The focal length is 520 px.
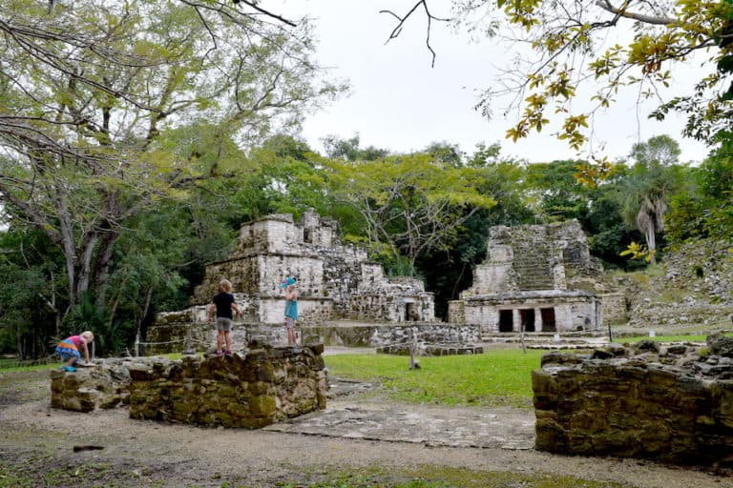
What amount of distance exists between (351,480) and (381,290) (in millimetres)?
13909

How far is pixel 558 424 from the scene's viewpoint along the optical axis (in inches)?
144

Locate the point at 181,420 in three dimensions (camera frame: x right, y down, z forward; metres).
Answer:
(-1.99, 1.90, 5.62)

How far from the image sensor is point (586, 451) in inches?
141

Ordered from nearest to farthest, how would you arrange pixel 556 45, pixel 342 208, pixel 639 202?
pixel 556 45, pixel 639 202, pixel 342 208

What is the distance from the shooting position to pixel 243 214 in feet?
78.5

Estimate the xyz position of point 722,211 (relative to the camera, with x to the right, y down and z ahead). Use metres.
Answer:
(2.79, -0.26, 4.09)

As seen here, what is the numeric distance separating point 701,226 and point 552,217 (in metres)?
24.1

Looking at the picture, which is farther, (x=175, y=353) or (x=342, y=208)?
(x=342, y=208)

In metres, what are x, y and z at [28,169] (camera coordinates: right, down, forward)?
(-5.80, -1.28, 8.95)

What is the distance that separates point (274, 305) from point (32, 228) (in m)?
8.20

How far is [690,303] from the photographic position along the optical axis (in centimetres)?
1769

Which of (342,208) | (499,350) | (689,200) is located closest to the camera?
(689,200)

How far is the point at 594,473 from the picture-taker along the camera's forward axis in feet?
10.5

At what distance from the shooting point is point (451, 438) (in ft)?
13.6

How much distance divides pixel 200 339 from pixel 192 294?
717 cm

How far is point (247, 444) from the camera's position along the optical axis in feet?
14.5

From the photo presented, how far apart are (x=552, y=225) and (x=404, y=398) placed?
1966cm

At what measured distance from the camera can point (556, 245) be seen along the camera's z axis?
2280 centimetres

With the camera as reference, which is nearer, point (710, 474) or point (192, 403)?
point (710, 474)

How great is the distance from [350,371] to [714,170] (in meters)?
6.02

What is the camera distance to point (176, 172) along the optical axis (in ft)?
45.4
